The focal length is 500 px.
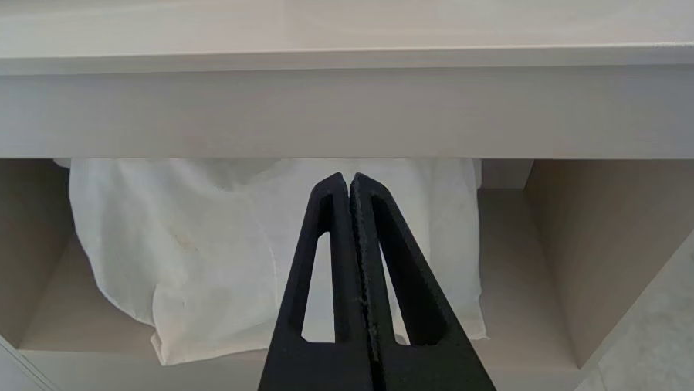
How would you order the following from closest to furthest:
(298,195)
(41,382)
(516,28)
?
(516,28)
(298,195)
(41,382)

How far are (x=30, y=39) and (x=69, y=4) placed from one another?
5.1cm

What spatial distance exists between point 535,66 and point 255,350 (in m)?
0.53

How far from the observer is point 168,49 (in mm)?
342

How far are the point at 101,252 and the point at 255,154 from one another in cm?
35.6

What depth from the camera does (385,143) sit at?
0.40 meters

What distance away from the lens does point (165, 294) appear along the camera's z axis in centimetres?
69.2

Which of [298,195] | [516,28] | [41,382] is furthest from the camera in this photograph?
[41,382]

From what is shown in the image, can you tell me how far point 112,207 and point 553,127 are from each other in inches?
19.54

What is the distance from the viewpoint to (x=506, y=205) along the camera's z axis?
2.918ft

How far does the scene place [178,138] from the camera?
40.1 cm

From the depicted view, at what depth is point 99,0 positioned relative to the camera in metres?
0.39

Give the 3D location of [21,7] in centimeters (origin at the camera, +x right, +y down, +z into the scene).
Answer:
(-25.8, -14.9, 38.3)

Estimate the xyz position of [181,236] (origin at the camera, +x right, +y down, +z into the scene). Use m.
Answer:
(-0.214, 0.052, 0.631)

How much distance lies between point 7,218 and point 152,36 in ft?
1.69

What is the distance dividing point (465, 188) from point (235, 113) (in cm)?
33.2

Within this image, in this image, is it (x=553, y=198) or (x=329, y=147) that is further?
(x=553, y=198)

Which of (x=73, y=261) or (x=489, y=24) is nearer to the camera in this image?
(x=489, y=24)

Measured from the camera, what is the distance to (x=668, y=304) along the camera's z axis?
1.20 meters

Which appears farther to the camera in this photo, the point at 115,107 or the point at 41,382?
the point at 41,382

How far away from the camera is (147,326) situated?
0.74m

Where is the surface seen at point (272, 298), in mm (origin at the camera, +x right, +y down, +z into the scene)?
(-102, 138, 665)

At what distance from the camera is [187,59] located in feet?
1.12
